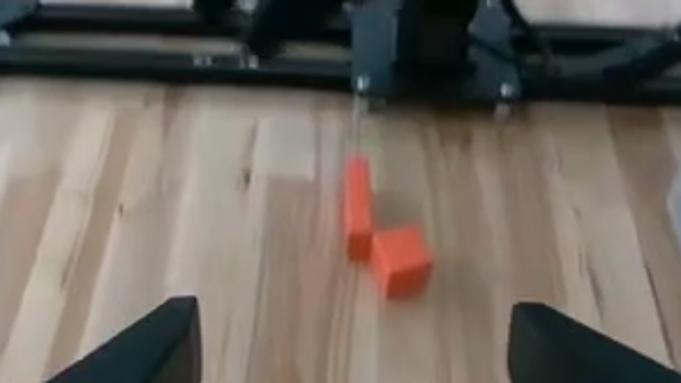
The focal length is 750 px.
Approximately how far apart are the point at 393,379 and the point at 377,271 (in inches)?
2.76

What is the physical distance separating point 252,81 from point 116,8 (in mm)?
139

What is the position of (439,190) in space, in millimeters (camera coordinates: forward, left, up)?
(536, -70, 1)

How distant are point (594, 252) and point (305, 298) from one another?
0.196m

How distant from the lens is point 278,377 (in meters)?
0.439

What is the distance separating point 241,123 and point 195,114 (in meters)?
0.037

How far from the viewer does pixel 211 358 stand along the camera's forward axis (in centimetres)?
44.4

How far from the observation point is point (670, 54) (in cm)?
56.9

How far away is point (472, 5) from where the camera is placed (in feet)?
1.819

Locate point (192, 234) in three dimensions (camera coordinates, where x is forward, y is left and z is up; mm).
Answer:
(500, 100, -29)

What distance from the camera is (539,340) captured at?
9.5 cm

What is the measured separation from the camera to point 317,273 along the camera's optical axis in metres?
0.486

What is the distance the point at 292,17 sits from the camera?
23.2 centimetres

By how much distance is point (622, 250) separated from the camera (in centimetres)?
50.8

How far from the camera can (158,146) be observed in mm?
549

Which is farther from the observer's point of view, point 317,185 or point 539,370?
point 317,185

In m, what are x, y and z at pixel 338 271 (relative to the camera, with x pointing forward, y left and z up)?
(0.488, 0.002, -0.052)

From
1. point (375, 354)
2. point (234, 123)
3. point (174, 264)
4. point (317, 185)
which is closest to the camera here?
point (375, 354)

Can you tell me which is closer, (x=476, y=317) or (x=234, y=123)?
(x=476, y=317)

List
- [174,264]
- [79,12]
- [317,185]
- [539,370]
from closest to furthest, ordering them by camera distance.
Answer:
1. [539,370]
2. [174,264]
3. [317,185]
4. [79,12]

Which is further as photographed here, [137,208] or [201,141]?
[201,141]

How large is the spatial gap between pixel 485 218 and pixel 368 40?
17.4 centimetres

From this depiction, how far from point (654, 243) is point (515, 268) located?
10.1 cm
